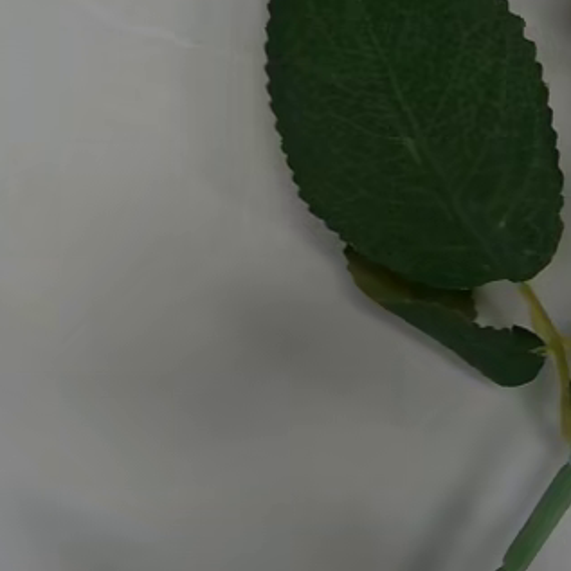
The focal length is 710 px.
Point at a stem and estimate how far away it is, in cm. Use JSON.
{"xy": [557, 499], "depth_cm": 16.0}
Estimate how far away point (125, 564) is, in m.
0.172
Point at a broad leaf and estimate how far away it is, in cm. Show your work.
Location: (395, 90)
Endpoints: (270, 95), (534, 57)
Size in pixels = √((534 − 270)² + (95 − 57)²) = 267 px
True size ≈ 4.1 cm
Depth = focal length × true size ÷ size in pixels = 710 × 4.1 ÷ 267 = 10.9 cm
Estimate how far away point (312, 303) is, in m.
0.150
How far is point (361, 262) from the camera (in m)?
0.129
